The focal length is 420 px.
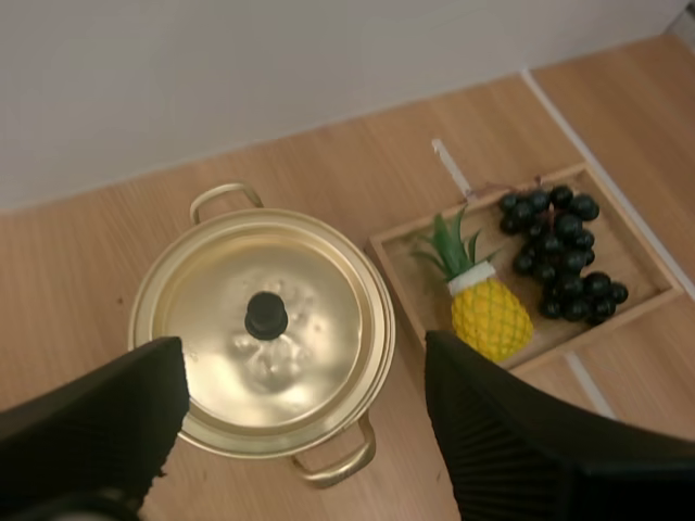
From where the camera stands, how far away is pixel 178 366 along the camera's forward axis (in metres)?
0.119

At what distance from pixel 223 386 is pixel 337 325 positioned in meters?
0.084

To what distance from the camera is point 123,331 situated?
34.0cm

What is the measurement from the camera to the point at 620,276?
1.351 ft

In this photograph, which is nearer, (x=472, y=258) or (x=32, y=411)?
(x=32, y=411)

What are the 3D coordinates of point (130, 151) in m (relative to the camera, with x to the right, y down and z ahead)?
(-0.196, -0.094, 0.366)

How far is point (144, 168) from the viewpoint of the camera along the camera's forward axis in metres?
0.392

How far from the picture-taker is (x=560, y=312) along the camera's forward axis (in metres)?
0.359

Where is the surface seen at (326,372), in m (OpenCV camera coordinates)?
(-0.019, 0.075, 0.280)

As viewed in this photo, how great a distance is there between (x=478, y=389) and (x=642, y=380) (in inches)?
15.24

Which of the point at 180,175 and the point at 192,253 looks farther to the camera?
the point at 180,175

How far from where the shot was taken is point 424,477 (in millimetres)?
326

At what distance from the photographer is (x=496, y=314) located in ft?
1.044

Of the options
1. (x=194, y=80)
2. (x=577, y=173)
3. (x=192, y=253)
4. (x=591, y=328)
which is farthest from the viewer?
(x=577, y=173)

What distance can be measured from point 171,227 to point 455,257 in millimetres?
252

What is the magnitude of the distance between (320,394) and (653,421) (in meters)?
0.299

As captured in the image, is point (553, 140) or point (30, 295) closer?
point (30, 295)

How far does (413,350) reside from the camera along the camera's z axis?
0.363 metres

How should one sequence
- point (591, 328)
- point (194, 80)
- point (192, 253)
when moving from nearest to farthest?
point (192, 253)
point (194, 80)
point (591, 328)

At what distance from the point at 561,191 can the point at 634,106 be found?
245 millimetres

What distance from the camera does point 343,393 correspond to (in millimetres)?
277

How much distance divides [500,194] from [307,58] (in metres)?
0.220

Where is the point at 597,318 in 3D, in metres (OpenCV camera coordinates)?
(0.209, 0.051, 0.361)
